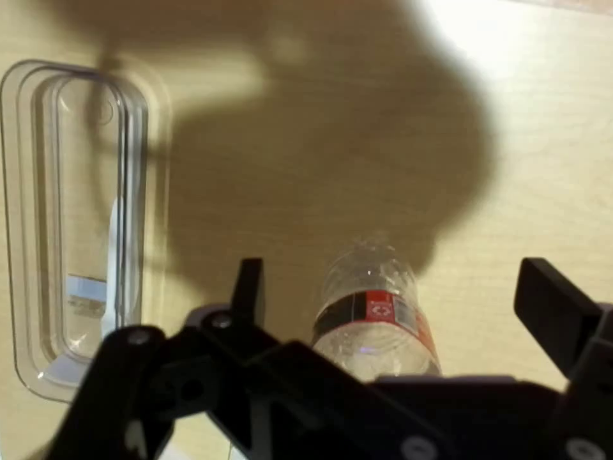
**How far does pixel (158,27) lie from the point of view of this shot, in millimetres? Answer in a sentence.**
It's 328 millimetres away.

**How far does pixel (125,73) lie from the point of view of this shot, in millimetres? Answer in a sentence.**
It's 340 millimetres away.

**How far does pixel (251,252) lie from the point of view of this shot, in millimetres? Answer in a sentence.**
It's 369 millimetres away.

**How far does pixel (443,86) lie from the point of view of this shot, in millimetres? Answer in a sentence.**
It's 318 millimetres away.

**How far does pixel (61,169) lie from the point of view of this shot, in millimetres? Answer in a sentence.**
It's 366 millimetres away.

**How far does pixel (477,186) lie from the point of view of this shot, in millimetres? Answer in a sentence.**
It's 335 millimetres away.

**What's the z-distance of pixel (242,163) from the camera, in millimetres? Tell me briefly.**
Looks like 349 millimetres.

